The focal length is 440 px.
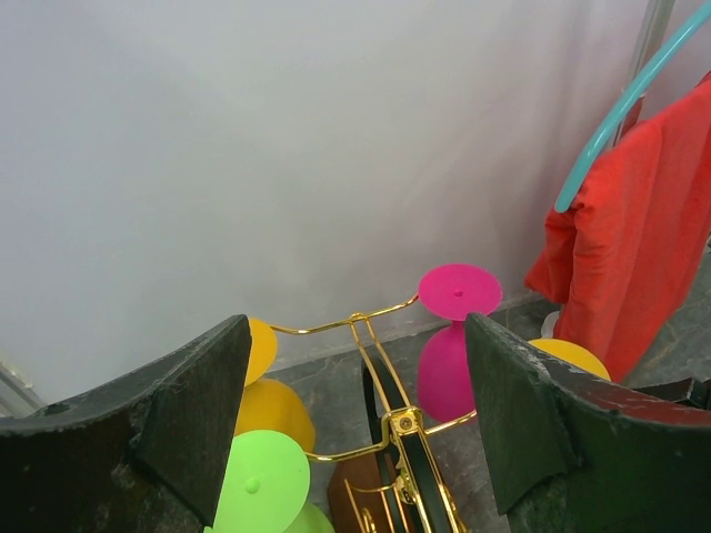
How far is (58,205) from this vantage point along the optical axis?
45.8cm

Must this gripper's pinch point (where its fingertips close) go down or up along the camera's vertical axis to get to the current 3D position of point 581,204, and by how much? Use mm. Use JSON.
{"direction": "up", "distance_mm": 68}

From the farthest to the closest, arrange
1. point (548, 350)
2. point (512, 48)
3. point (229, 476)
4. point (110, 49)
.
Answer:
point (512, 48)
point (110, 49)
point (548, 350)
point (229, 476)

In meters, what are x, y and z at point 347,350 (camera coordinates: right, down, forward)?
(-0.024, 0.134, 0.691)

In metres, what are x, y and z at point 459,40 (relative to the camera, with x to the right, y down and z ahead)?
(0.099, -0.231, 0.441)

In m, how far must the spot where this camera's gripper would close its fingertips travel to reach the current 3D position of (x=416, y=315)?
0.543

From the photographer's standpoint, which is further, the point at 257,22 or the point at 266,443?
the point at 257,22

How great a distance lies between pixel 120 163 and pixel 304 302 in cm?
28.9

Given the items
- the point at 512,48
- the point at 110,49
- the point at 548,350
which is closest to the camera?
the point at 548,350

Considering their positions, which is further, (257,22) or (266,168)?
(266,168)

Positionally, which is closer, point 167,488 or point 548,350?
point 167,488

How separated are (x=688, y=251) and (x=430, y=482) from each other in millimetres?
424

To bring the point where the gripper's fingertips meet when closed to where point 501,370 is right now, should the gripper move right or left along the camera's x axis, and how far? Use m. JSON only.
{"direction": "right", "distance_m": 0.037}

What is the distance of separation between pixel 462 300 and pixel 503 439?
11.28 inches

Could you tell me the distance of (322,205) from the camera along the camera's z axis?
52.5 centimetres

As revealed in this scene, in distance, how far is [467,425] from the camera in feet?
1.892

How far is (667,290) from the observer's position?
49.7 cm

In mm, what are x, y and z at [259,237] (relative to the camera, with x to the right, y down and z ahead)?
(-127, -35, 534)

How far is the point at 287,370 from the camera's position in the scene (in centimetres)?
67.6

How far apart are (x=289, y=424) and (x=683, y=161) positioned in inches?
17.70

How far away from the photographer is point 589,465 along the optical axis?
0.067 m

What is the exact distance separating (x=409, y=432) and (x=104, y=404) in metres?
0.225

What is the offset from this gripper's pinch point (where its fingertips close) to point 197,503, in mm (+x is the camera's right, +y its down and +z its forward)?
(-36, 36, -49)

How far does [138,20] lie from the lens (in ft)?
1.219

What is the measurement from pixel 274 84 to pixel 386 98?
0.383 ft

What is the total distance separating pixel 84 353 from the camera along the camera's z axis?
1.961 ft

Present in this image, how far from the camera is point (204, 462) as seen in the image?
105 millimetres
